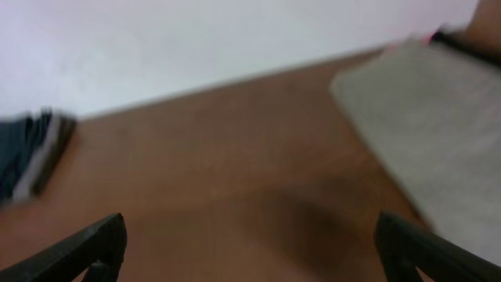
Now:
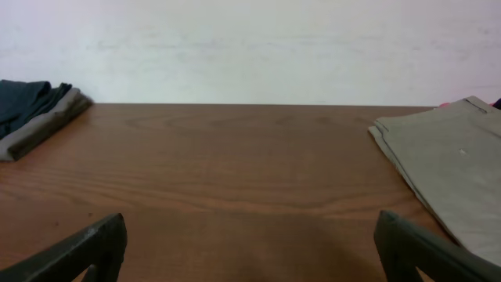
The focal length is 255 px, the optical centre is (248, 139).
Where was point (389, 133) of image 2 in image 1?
[346, 90]
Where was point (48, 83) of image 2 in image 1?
[29, 119]
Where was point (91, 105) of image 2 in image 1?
[77, 124]
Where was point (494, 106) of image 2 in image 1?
[432, 39]
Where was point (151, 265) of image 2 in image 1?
[185, 253]
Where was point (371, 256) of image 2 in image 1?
[339, 205]
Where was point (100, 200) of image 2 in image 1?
[126, 213]
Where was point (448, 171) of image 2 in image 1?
[393, 119]
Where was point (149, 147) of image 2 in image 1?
[147, 155]
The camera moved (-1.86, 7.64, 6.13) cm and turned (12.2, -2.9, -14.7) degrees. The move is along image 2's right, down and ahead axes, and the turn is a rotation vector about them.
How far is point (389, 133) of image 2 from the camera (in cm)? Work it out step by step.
Same point in image 1: (346, 90)
Lens distortion: small
Corrected for the turn = (346, 90) rotated by (-12.2, 2.9, 14.7) degrees = (363, 172)
Shift in y = 172 - 133 = 39 px
Pixels from centre = 172 - 139 = 33 px
Depth = (focal length * move down - pixels from centre * move ahead) / shift = (255 * 7.64 - 33 * 6.13) / 39 = (1948.2 - 202.29) / 39 = 1745.91 / 39 = 44.8 cm
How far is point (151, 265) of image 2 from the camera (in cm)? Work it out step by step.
Same point in image 1: (185, 253)
Lens distortion: small
Corrected for the turn = (185, 253) rotated by (-12.2, 2.9, 14.7) degrees = (155, 302)
Shift in y = 302 - 265 = 37 px
Pixels from centre = 302 - 139 = 163 px
Depth = (focal length * move down - pixels from centre * move ahead) / shift = (255 * 7.64 - 163 * 6.13) / 37 = (1948.2 - 999.19) / 37 = 949.01 / 37 = 25.6 cm
